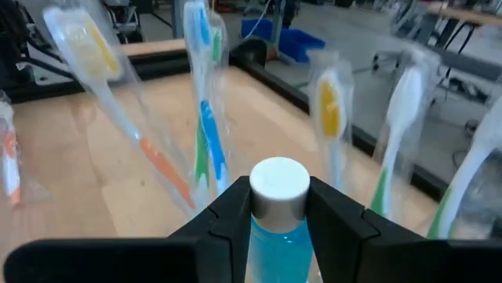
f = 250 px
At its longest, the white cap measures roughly 3 centimeters.
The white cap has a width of 2 centimeters.
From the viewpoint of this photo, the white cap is 9 centimeters away.
